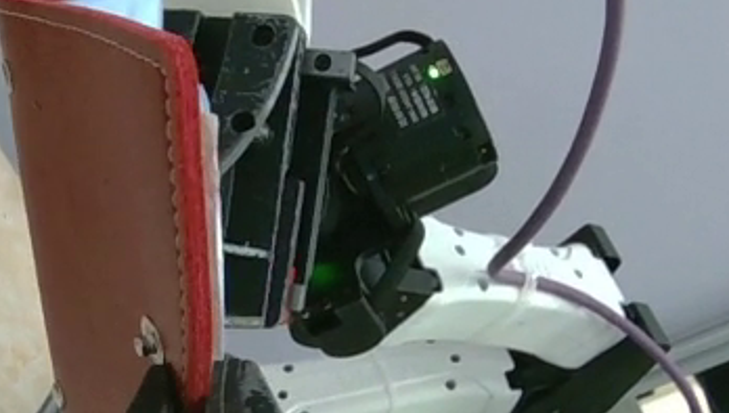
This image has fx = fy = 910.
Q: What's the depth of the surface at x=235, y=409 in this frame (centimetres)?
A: Approx. 11.8 cm.
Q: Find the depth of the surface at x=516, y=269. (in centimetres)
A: Approx. 51.8 cm.
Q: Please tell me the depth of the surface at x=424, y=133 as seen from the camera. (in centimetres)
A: Approx. 37.7 cm.
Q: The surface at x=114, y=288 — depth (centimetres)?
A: Approx. 14.9 cm.
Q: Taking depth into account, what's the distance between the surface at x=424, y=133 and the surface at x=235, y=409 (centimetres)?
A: Approx. 26.8 cm.
